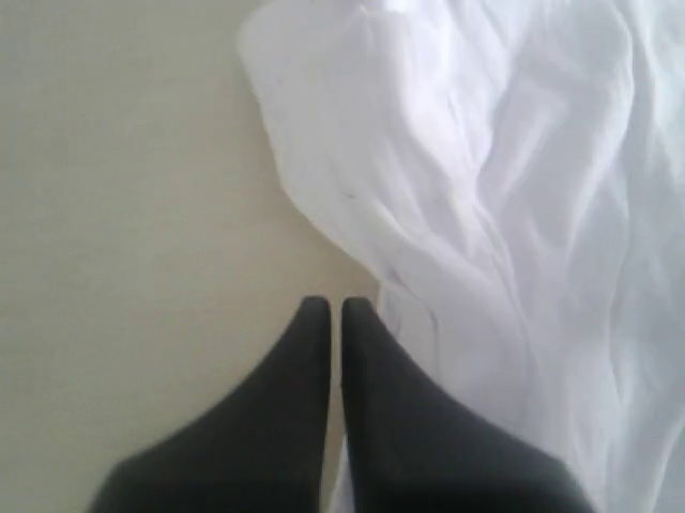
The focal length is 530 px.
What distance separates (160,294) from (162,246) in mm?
19

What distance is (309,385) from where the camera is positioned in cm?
8.5

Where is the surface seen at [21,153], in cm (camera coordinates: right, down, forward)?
(-12.3, -3.1, 20.6)

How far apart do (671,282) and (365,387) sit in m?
0.206

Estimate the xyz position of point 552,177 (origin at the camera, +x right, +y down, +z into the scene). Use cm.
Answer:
(9.3, -2.4, 23.3)

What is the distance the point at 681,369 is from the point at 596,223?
0.237 feet

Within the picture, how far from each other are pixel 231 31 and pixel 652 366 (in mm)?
231

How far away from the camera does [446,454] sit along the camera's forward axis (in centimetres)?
6.2

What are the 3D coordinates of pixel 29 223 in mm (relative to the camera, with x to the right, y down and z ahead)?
(-119, -3, 204)

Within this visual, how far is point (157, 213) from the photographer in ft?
0.704

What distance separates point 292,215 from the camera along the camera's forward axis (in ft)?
0.740

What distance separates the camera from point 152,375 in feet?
0.683

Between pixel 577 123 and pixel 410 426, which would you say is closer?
pixel 410 426

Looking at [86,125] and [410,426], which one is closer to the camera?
[410,426]

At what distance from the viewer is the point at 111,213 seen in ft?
0.690

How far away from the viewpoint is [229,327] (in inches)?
8.49

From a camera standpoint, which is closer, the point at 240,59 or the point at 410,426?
the point at 410,426

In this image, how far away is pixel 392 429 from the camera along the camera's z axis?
0.069m

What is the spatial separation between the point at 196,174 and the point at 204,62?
47 millimetres

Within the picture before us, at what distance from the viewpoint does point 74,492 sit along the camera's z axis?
0.651ft

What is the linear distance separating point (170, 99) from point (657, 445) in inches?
9.81
